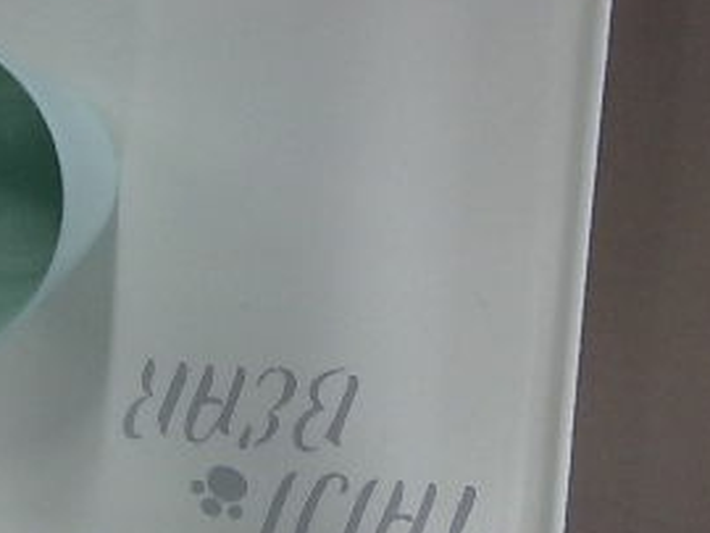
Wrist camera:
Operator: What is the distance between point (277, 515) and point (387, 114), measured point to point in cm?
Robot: ~11.9 centimeters
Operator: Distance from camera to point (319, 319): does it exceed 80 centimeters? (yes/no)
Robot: no
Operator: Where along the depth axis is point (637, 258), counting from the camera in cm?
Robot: ~33.5 centimeters
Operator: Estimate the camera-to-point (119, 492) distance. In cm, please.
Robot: ~35.1 centimeters
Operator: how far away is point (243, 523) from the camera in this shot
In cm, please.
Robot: ~35.0 centimeters
